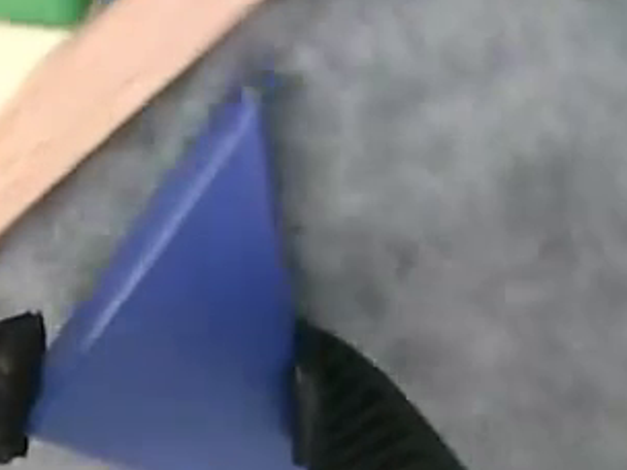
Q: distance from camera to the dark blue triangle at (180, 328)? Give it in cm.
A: Measured from the camera, the dark blue triangle at (180, 328) is 11.0 centimetres away.
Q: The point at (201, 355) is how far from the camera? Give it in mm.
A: The distance from the camera to the point at (201, 355) is 113 millimetres.
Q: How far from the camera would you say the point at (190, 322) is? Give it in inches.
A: Relative to the camera, the point at (190, 322) sits at a depth of 4.3 inches.
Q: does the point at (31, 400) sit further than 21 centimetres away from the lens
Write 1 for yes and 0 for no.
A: 0
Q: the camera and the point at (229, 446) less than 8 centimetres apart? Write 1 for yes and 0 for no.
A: 0
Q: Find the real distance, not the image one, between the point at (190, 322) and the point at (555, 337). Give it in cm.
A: The vector from the point at (190, 322) to the point at (555, 337) has a length of 4.8 centimetres.
